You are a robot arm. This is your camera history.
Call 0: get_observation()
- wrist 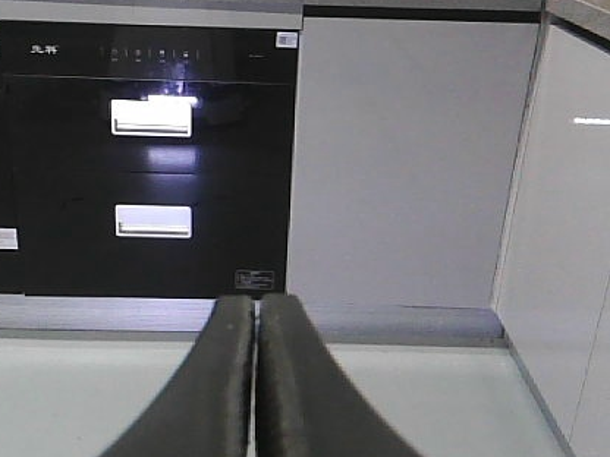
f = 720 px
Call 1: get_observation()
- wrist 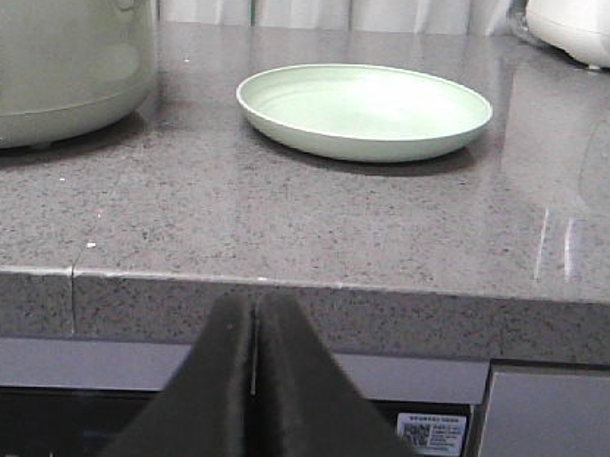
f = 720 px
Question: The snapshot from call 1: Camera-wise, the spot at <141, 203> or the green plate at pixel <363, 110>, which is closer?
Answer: spot at <141, 203>

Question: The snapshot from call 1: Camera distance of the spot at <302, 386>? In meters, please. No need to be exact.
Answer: 0.1

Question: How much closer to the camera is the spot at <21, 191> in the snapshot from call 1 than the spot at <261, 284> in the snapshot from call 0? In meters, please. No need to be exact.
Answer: 1.2

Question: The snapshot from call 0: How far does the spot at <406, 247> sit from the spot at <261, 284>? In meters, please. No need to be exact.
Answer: 0.3

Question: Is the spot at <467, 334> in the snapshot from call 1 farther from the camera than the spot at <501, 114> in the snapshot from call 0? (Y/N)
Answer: N.

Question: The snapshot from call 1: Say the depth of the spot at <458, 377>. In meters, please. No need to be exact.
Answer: 0.4

